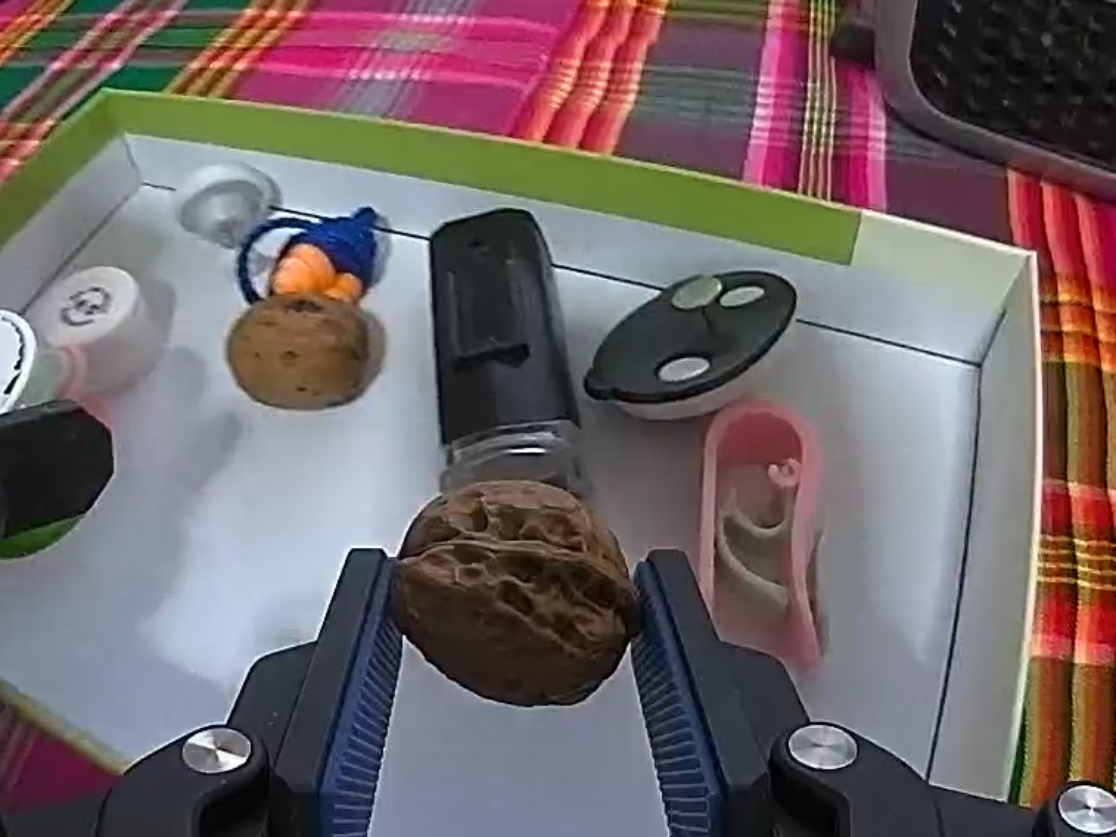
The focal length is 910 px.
Query: Swinging the camera left or right would put the pink clip closer to the centre of view. Which is it? Answer in JSON.
Result: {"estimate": "right"}
Query: Does a leftward nudge carry the pink clip away from the centre or toward the centre of the image? Answer in JSON.
Result: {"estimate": "toward the centre"}
Query: If pixel size alone were used to judge real size, would that method underestimate or overestimate the brown walnut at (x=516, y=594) relative to the pink clip? Answer in JSON.
Result: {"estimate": "overestimate"}
Query: If the brown walnut and the pink clip were slid sideways until both sat on one line of sight from the camera, which would block the view of the other, the brown walnut or the pink clip? Answer in JSON.
Result: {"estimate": "the brown walnut"}
